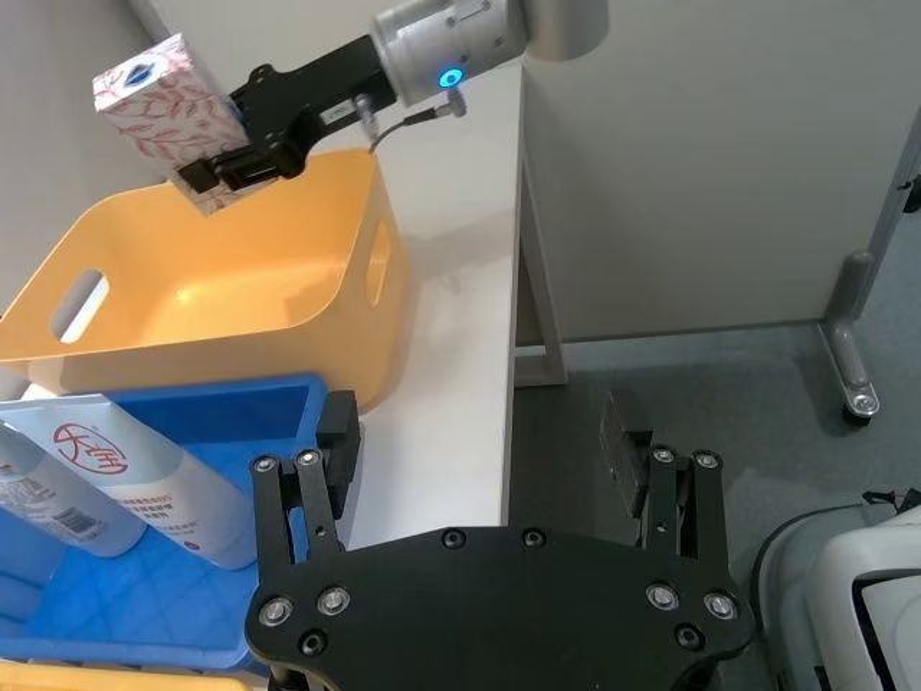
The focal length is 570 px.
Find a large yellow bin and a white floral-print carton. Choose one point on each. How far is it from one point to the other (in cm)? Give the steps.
Large yellow bin: at (282, 284), depth ~ 52.5 cm
White floral-print carton: at (161, 100), depth ~ 31.8 cm
Difference in the image plane ~ 8.2 cm
Depth difference = 52.5 - 31.8 = 20.7 cm
Total distance = sqrt(difference in the image plane**2 + depth difference**2) = sqrt(8.2**2 + 20.7**2) = 22.3 cm
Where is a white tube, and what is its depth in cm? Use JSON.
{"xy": [170, 490], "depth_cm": 31.7}
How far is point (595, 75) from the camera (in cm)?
79.3
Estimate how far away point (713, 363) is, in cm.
127.0
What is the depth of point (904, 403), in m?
1.119
